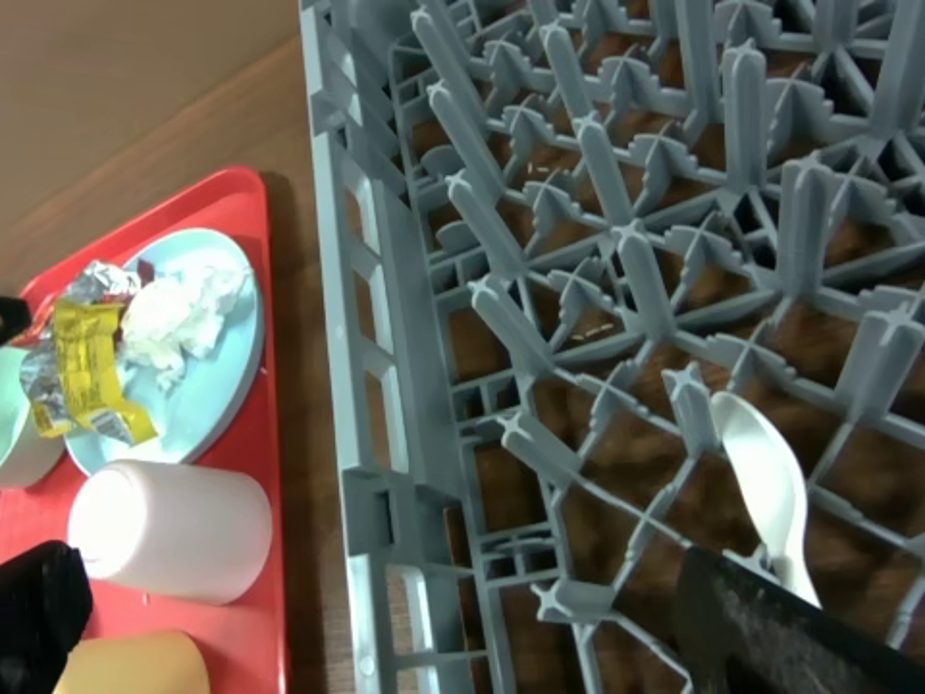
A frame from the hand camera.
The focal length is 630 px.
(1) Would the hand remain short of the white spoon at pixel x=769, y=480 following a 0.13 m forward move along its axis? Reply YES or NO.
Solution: NO
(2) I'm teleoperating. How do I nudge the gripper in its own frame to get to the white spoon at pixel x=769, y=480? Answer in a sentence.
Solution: Go 0.128 m to the right, 0.054 m down and 0.096 m forward.
